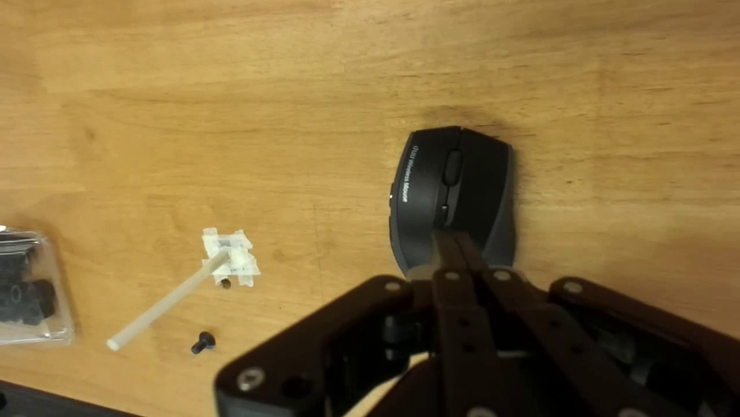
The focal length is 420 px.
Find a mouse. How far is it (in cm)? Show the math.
Location: (453, 181)
Endpoints: (390, 201), (513, 198)
Apparent size = √((513 - 390)² + (201 - 198)²) = 123 px
Actual size ≈ 6.5 cm
Depth = focal length · actual size / apparent size = 420 · 6.5 / 123 = 22.2 cm
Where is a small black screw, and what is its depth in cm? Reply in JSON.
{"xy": [206, 340], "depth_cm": 34.5}
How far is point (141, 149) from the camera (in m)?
0.315
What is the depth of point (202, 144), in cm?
29.6
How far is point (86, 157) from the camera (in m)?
0.336
